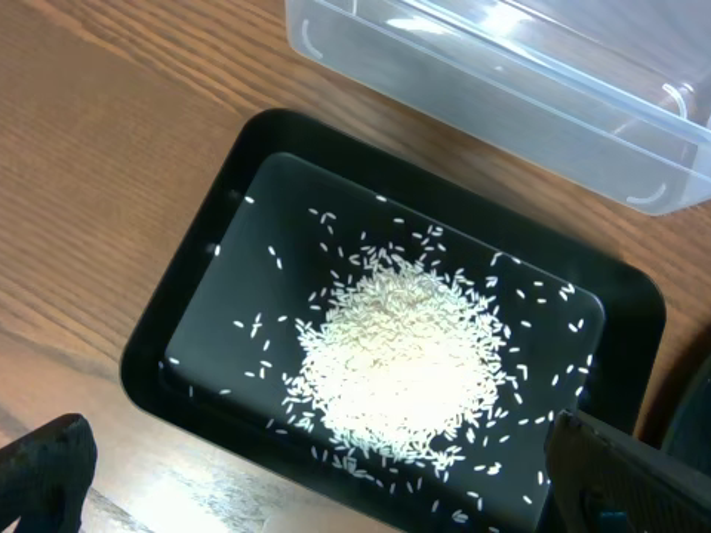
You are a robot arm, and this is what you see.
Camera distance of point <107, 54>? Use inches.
12.4 in
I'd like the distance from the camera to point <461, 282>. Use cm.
31.6 cm
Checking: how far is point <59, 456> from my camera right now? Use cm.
7.9 cm
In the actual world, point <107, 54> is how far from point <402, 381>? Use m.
0.293 m
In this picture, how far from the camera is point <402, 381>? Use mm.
298 mm
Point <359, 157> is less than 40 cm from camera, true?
yes
